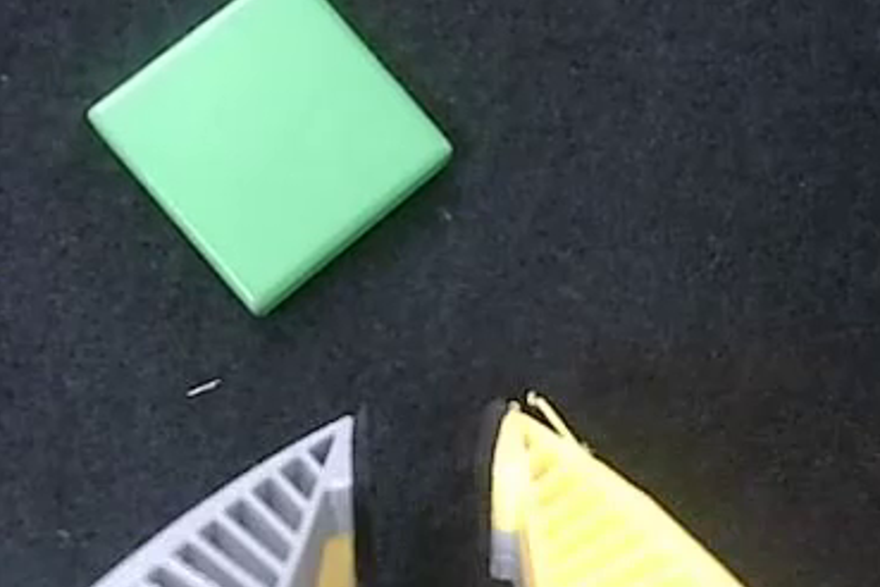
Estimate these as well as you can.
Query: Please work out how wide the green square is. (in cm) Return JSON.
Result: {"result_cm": 3.3}
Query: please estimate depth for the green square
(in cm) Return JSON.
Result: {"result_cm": 13.9}
